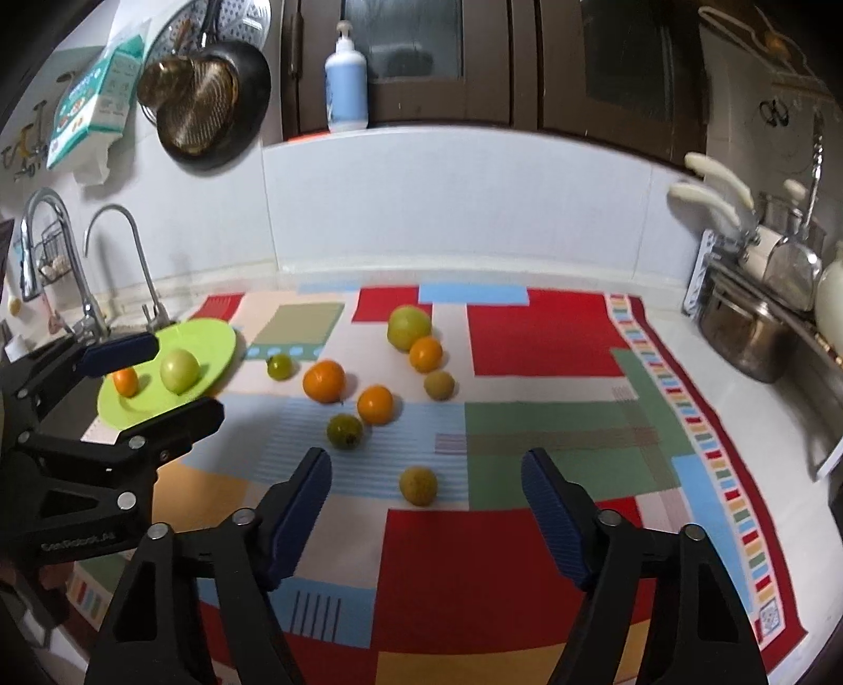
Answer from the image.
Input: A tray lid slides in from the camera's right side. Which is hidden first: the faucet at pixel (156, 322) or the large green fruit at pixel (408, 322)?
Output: The large green fruit
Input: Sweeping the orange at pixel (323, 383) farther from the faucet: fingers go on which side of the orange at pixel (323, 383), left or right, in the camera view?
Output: Left
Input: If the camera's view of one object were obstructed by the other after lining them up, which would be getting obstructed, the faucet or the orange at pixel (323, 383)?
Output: The faucet
